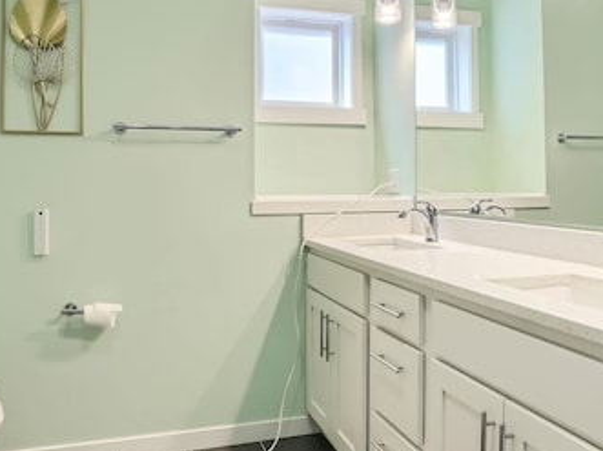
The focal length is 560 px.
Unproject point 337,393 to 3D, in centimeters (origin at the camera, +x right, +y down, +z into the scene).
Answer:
(13, 59, 205)

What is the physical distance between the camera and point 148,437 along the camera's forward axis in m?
2.24

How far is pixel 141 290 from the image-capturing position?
2193mm

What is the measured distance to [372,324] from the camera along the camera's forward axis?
1.77 meters

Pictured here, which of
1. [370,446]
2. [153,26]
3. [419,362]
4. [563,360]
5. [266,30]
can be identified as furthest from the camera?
[266,30]

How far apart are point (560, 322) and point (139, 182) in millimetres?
1613

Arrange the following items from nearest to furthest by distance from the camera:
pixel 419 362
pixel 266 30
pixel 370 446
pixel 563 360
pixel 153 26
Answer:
pixel 563 360
pixel 419 362
pixel 370 446
pixel 153 26
pixel 266 30

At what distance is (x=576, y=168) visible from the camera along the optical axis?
5.57ft

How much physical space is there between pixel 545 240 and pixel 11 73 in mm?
1931

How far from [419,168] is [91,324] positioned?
150cm

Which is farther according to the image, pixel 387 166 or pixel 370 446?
pixel 387 166

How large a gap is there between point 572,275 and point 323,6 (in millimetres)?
1813

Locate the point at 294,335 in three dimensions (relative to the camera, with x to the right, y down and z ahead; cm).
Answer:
(-3, 46, 240)

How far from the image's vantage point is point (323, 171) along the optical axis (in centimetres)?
278

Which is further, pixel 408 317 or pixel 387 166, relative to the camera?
pixel 387 166

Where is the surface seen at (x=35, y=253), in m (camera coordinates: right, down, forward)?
(-0.98, 0.10, 2.07)

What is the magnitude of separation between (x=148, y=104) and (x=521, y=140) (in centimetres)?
139

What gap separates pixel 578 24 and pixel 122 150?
5.32 feet

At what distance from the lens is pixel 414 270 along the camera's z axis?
152 cm

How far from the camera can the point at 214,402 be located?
7.61 feet

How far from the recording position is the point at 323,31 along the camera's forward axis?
2808mm

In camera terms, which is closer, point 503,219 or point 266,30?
point 503,219

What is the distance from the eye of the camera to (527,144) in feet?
6.33
